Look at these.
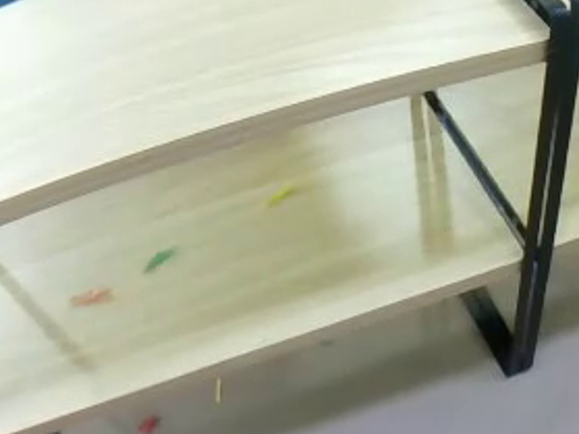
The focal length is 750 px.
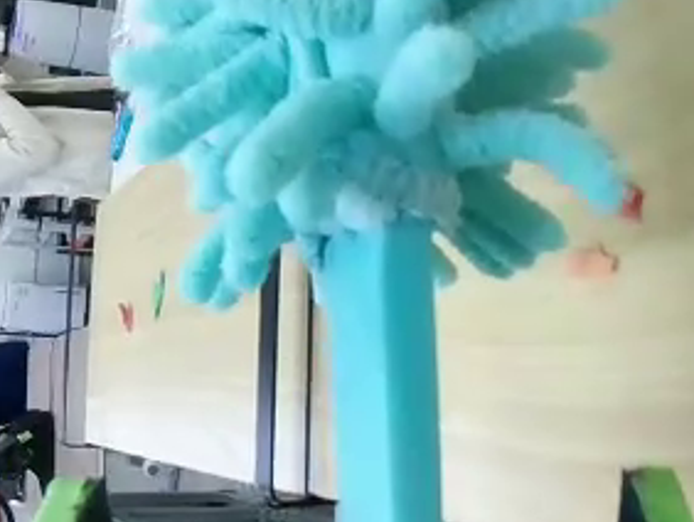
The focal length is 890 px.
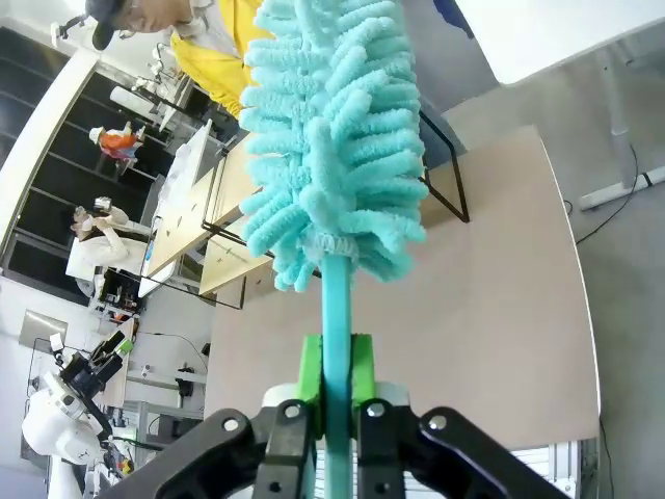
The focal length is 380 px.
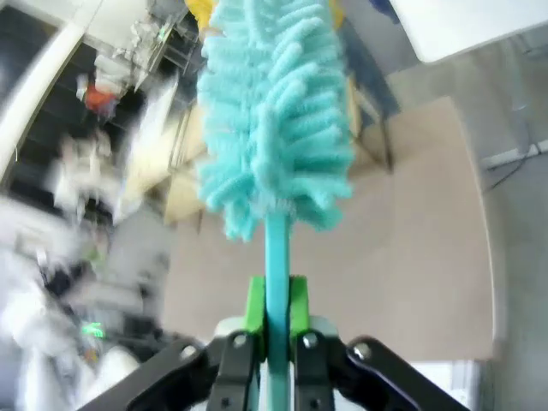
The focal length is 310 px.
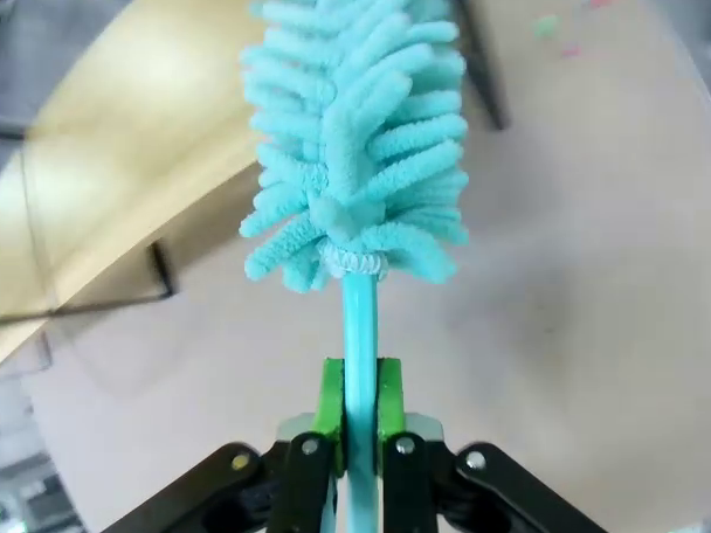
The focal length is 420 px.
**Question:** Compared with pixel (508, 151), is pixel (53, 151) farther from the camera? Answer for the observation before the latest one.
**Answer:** yes

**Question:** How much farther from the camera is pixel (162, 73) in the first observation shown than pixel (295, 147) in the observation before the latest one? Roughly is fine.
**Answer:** 10 inches

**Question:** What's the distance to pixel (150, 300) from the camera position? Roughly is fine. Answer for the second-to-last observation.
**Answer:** ~121 inches

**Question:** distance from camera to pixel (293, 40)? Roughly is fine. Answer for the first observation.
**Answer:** ~15 inches

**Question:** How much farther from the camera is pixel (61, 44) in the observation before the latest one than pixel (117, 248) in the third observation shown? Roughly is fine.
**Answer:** 92 inches

